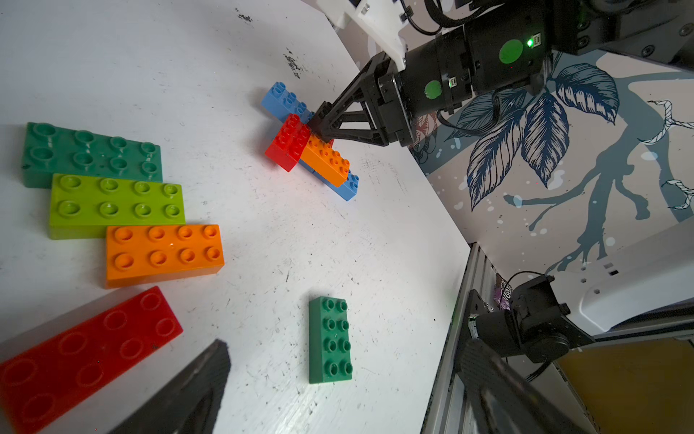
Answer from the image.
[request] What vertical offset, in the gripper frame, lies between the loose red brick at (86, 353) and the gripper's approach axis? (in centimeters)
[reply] Down by 2.2 cm.
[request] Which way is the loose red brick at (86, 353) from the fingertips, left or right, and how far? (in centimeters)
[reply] Left by 12.5 cm.
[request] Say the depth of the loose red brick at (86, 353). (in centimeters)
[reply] 11.7 cm.
